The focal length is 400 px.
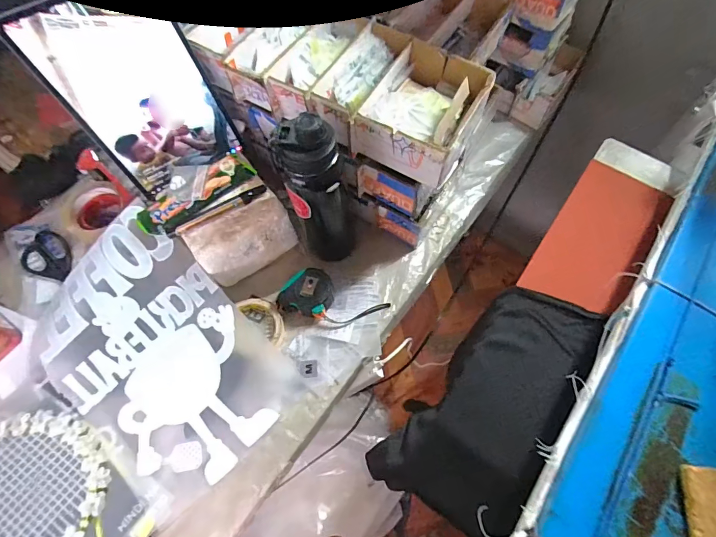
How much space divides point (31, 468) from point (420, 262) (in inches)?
23.27

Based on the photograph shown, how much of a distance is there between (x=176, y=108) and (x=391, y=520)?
0.862m

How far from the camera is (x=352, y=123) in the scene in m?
0.505

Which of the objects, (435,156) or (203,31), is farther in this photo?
(203,31)

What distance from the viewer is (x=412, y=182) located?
549 millimetres

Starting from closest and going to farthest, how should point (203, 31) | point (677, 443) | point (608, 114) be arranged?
point (677, 443) < point (203, 31) < point (608, 114)

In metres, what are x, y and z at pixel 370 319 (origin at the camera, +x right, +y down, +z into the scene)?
(0.022, 0.079, 0.626)

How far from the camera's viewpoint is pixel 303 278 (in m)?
0.625

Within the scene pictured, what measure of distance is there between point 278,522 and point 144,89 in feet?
2.831

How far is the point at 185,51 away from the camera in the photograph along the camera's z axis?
541mm

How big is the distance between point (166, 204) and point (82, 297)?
0.592ft

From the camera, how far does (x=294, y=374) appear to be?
0.603m

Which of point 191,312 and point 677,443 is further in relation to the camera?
point 191,312

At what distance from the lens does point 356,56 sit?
1.825ft

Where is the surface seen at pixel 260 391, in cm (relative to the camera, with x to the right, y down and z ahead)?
(-13.4, 17.2, 58.5)

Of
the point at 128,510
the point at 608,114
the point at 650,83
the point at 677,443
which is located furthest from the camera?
the point at 608,114

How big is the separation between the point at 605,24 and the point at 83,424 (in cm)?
108.4

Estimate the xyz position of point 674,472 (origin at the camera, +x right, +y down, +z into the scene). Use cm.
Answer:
(25.7, 16.6, 30.2)

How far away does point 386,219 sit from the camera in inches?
25.76

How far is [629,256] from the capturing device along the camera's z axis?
1.668ft

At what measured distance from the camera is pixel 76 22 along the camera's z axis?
0.474 meters

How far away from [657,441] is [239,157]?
24.02 inches

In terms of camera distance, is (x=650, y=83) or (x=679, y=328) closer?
(x=679, y=328)
